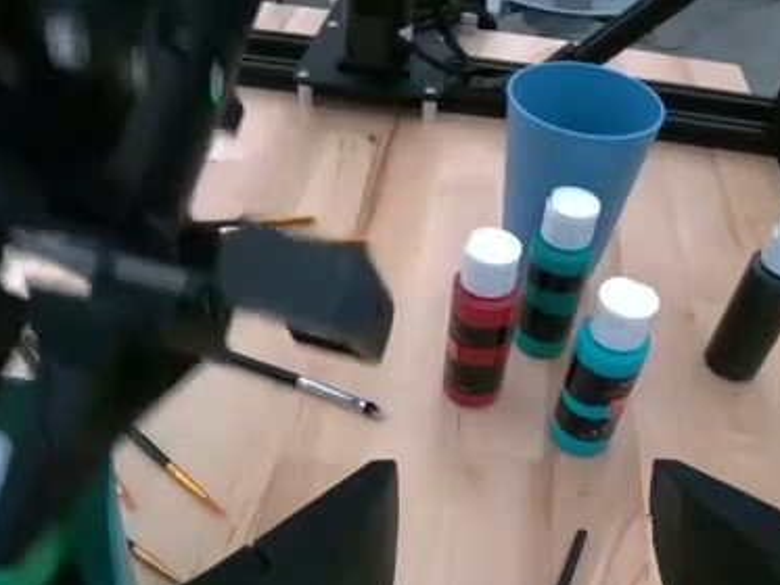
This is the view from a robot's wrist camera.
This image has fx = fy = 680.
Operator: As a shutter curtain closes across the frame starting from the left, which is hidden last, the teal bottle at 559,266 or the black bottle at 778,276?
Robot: the black bottle
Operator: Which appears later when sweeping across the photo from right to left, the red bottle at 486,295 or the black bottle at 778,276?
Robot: the red bottle
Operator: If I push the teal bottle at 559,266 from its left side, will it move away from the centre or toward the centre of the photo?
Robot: away from the centre
